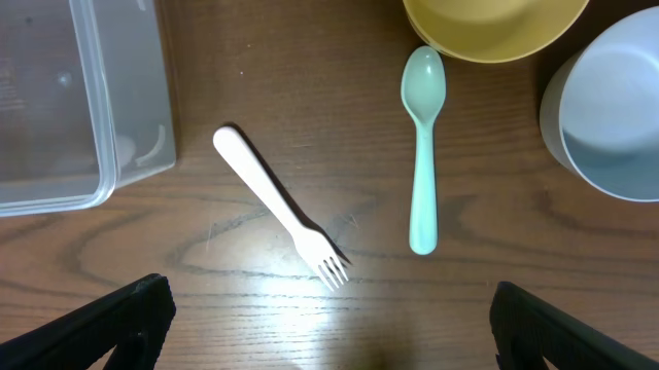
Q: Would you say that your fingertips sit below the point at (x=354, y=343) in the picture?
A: no
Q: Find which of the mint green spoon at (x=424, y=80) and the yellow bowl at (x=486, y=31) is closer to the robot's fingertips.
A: mint green spoon
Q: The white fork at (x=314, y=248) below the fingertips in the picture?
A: no
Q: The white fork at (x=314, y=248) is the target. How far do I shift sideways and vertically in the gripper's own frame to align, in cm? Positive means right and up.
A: (-1.1, -9.4)
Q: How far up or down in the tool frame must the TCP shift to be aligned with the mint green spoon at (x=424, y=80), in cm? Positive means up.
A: 3.8
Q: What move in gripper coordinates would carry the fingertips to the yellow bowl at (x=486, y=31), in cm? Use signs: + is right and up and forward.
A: (11.6, 7.2, 19.6)
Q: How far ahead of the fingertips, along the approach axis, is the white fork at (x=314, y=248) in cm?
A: 16.0
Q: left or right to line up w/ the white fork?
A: left
